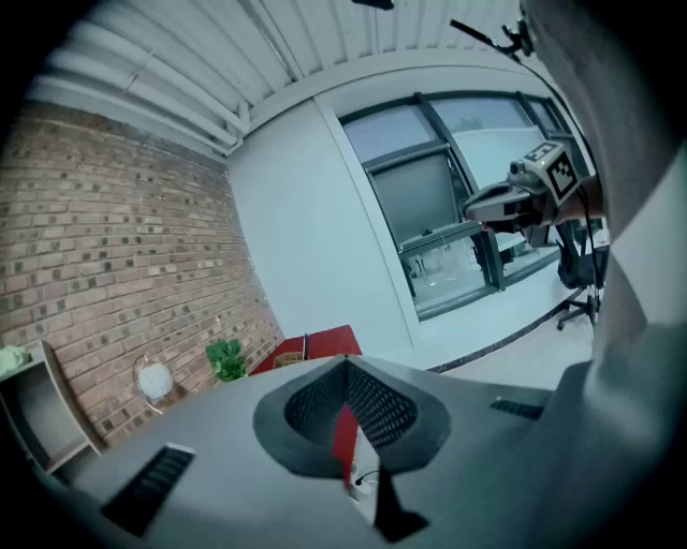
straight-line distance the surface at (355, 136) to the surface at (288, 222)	3.9 feet
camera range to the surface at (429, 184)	4.6 feet
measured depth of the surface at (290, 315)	4.5 feet
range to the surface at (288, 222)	4.1 feet
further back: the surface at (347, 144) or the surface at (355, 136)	the surface at (355, 136)
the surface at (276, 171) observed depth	3.9 feet
